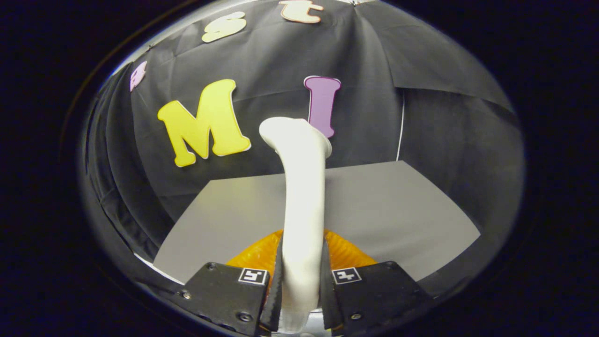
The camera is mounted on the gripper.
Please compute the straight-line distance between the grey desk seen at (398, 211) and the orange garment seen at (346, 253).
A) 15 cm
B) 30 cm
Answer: A
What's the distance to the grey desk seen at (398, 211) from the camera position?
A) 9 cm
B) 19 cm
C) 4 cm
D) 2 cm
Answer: B
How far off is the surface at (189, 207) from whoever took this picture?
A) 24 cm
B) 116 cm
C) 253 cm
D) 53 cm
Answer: A
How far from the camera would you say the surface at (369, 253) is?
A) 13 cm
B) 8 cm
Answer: A
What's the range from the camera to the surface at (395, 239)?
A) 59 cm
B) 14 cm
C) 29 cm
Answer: B
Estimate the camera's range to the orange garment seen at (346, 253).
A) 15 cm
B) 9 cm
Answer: B
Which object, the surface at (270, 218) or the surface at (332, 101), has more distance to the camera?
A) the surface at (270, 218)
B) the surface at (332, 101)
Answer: B
